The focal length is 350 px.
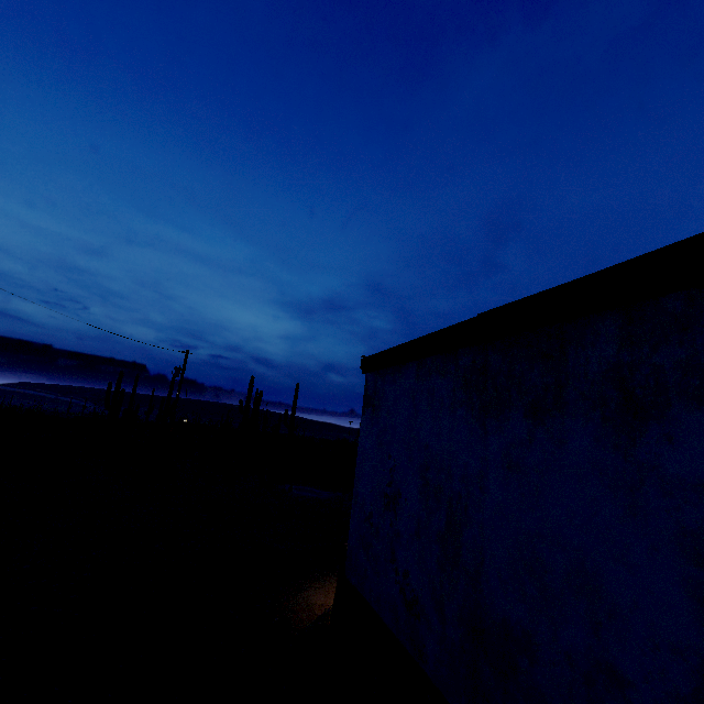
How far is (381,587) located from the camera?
174 inches

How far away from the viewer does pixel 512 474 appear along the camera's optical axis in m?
2.87

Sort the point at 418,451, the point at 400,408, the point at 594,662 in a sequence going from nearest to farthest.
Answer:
the point at 594,662, the point at 418,451, the point at 400,408

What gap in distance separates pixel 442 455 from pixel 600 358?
1877 mm

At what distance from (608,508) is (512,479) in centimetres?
76

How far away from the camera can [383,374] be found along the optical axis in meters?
5.48

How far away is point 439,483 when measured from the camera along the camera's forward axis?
3.71 meters

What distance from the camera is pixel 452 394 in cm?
378

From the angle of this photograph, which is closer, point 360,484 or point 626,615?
point 626,615

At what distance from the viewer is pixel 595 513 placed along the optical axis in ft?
7.27

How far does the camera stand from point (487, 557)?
2941mm

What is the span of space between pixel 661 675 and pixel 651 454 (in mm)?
1086

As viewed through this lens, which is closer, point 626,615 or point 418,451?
point 626,615

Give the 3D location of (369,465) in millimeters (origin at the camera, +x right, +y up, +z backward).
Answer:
(260, -1735, -5363)

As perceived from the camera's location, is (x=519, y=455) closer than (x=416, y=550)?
Yes

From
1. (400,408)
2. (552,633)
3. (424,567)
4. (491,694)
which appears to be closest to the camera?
(552,633)

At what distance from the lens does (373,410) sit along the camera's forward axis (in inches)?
219

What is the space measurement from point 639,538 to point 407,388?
115 inches

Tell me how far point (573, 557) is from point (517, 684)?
107 centimetres

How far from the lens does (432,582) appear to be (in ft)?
11.6

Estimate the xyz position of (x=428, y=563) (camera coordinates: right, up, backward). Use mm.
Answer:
(791, -2190, -3641)

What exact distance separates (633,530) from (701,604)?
1.24 feet
